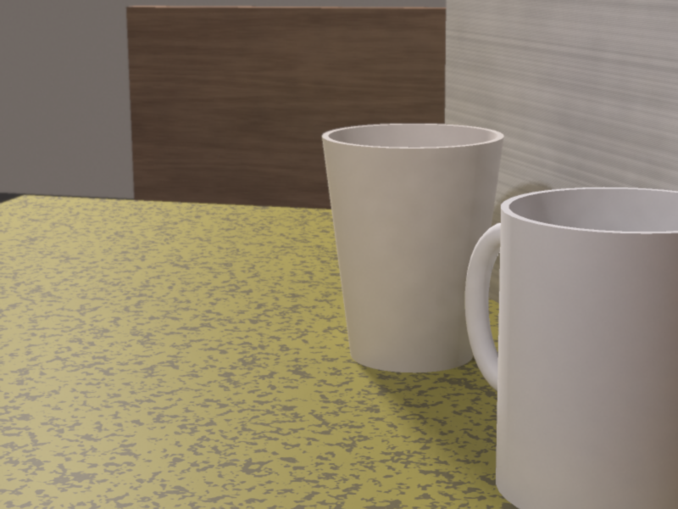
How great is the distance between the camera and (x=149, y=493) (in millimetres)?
523

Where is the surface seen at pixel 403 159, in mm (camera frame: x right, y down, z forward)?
(30, -44, 633)

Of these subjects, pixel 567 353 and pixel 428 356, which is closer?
pixel 567 353

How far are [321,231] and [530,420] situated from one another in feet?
1.706

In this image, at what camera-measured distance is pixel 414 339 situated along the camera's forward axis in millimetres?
663

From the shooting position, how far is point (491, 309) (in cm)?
78.4

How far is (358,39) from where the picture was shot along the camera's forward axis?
4.268 feet

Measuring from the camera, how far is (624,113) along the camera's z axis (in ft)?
2.121

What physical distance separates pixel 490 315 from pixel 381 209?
0.154m

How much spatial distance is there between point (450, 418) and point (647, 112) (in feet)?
0.551

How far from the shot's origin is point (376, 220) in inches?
25.47

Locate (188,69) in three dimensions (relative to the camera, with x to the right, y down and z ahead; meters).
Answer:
(-0.150, -0.184, 1.355)

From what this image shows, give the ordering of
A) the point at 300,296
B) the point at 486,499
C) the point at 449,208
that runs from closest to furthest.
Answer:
1. the point at 486,499
2. the point at 449,208
3. the point at 300,296

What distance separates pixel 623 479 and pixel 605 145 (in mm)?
230

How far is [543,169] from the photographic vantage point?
0.729 meters

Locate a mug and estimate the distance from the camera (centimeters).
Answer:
[582,347], 47.5 centimeters

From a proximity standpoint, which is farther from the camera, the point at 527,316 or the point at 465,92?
the point at 465,92

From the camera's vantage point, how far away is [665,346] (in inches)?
18.49
